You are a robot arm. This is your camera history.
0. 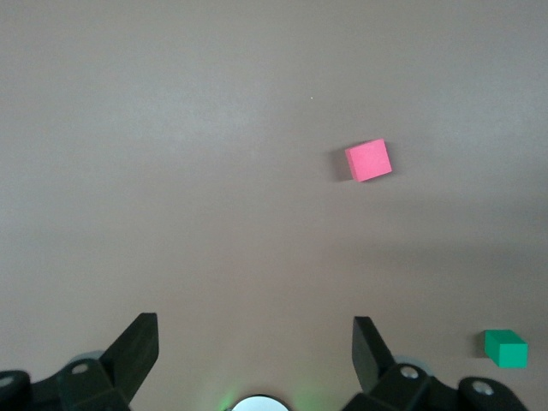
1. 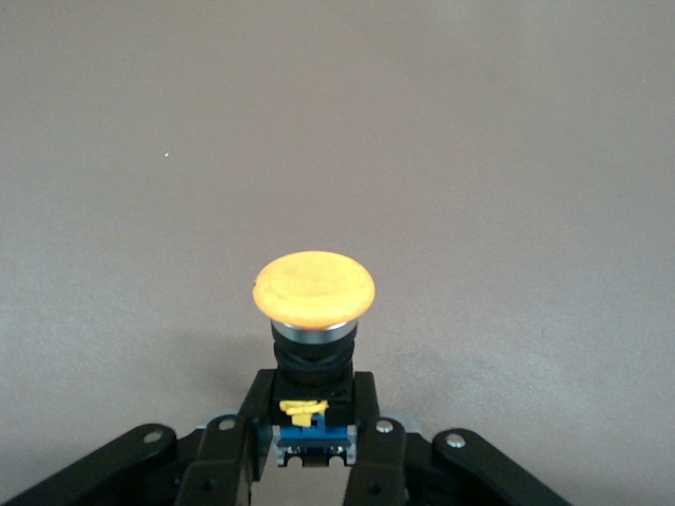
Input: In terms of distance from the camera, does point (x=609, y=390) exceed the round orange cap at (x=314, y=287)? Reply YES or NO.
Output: YES
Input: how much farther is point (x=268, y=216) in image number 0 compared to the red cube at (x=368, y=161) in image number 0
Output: It's 91 millimetres farther away.
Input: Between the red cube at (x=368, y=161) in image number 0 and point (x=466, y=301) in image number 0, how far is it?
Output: About 357 millimetres, straight-line.
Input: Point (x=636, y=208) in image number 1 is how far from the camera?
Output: It's 289 millimetres away.
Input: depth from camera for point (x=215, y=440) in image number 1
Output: It's 111 millimetres away.
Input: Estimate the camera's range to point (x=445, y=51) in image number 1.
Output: Depth: 327 millimetres.
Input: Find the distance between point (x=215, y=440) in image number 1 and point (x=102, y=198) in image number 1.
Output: Looks like 210 millimetres.
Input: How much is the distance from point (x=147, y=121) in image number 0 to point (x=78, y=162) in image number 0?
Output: I'd say 174 millimetres.
